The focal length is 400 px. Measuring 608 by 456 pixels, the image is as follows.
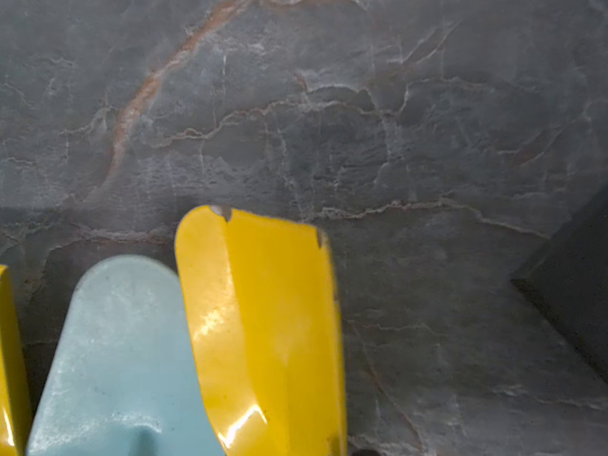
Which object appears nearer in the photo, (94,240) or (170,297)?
(170,297)

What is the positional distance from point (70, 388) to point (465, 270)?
13.9cm

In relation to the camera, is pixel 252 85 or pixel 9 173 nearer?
pixel 252 85

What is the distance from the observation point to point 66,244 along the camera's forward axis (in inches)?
6.80

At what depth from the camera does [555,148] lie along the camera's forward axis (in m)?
0.114

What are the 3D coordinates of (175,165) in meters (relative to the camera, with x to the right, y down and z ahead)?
(-0.047, -0.021, 0.160)

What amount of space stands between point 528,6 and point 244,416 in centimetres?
14.6

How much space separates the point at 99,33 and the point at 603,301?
0.657 feet

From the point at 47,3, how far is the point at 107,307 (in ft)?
0.440

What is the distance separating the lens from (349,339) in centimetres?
12.8

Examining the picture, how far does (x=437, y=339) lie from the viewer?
0.389 feet

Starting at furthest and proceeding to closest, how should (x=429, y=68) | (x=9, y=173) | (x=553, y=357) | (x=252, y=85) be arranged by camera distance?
1. (x=9, y=173)
2. (x=252, y=85)
3. (x=429, y=68)
4. (x=553, y=357)

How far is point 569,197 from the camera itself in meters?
0.111

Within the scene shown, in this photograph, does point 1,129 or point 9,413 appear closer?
point 9,413

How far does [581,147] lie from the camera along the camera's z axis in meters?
0.112

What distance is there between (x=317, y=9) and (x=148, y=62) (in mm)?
70

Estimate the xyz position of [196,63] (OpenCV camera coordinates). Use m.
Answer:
(-0.040, -0.057, 0.163)

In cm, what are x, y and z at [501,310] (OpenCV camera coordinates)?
(5.9, 2.3, 11.3)

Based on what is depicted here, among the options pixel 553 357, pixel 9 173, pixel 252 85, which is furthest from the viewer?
pixel 9 173

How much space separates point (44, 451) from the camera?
5.81 inches

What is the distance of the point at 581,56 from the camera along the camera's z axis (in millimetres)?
116

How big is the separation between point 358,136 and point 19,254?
0.148 m

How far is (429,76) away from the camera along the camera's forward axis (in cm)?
13.1
